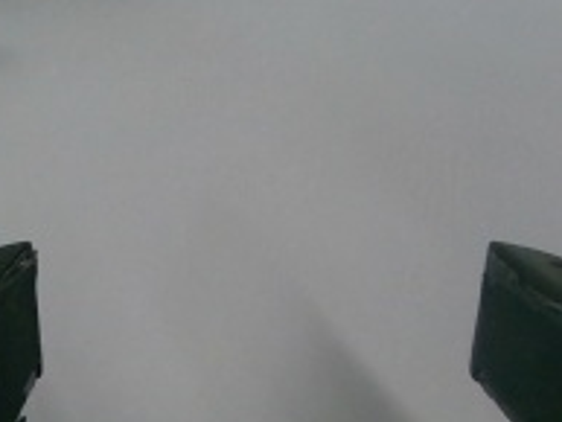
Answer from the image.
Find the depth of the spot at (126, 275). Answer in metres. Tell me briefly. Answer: Approximately 0.171 meters.
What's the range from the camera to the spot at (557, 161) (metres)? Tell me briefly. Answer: 0.180 meters from the camera.
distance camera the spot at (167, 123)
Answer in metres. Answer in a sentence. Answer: Its depth is about 0.197 meters.
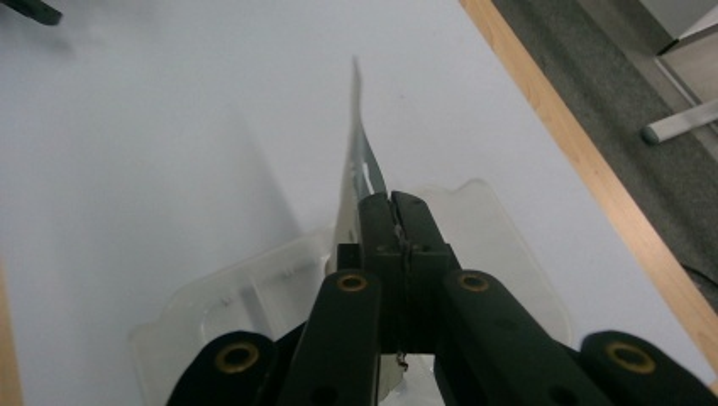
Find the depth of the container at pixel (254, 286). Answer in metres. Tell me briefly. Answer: Approximately 0.300 meters.
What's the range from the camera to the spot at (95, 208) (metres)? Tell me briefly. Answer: 0.306 meters from the camera.
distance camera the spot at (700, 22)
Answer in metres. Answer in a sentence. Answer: Its depth is about 1.314 meters.
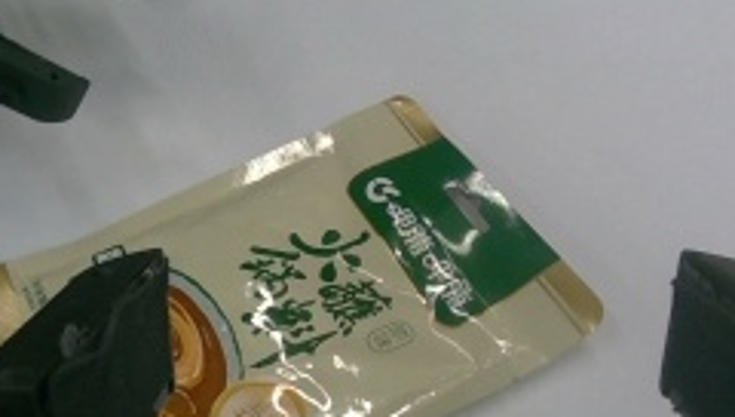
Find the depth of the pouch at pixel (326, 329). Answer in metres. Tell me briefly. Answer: Approximately 0.221 meters.
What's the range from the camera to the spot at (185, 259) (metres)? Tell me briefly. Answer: 0.235 meters from the camera.
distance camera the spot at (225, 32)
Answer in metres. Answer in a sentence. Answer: Its depth is about 0.319 meters.
